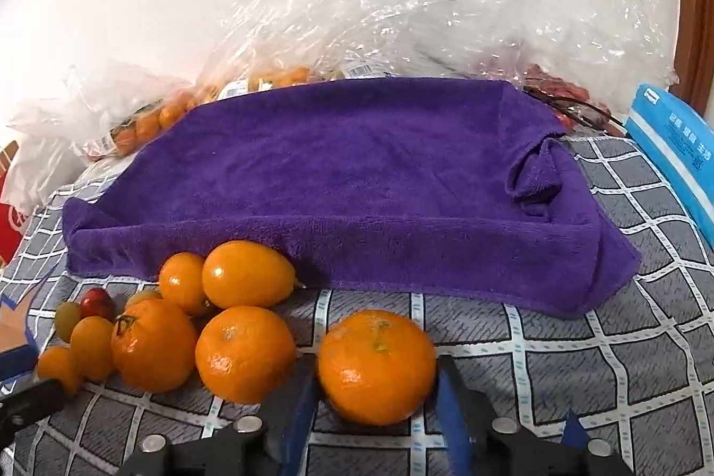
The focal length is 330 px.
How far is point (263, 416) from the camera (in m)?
0.079
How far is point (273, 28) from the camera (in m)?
0.287
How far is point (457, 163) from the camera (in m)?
0.209
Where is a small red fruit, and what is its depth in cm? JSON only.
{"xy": [97, 303], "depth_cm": 14.6}
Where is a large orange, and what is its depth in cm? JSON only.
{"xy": [375, 358], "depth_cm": 9.9}
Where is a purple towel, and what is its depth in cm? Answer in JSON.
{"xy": [395, 183], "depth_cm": 19.8}
